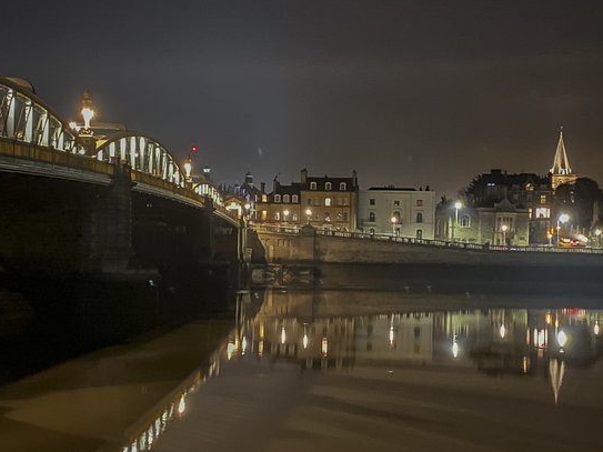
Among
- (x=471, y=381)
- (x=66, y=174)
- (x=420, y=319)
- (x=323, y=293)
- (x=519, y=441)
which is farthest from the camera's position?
(x=323, y=293)

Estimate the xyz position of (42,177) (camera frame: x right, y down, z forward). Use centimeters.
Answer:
(-988, -188, 3870)

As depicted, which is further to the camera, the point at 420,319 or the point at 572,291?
the point at 572,291

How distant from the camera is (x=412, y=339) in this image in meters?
36.9

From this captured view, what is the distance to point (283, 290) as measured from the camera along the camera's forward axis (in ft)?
231

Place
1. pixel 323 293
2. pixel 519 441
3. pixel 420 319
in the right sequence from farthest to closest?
pixel 323 293 → pixel 420 319 → pixel 519 441

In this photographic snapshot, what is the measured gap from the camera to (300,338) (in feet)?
122

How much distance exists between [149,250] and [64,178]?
30.4m

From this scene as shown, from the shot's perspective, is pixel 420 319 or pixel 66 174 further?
pixel 420 319

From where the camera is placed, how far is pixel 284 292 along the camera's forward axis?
67931 millimetres

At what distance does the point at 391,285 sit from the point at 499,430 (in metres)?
59.0

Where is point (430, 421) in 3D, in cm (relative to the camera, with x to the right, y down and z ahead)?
(262, 396, 2015)

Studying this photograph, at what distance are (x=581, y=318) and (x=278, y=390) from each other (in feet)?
91.2

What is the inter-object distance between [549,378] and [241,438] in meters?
11.0

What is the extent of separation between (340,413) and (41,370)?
1044 centimetres

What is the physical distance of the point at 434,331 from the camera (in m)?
40.1

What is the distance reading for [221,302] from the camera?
58.0 m

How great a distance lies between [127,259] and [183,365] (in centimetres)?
1844

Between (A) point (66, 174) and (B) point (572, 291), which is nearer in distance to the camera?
(A) point (66, 174)

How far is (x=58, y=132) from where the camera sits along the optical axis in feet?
141

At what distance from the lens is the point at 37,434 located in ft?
61.9

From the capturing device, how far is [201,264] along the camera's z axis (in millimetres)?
69600

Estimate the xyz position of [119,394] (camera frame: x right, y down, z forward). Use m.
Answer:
(-4.26, 3.96, 23.75)
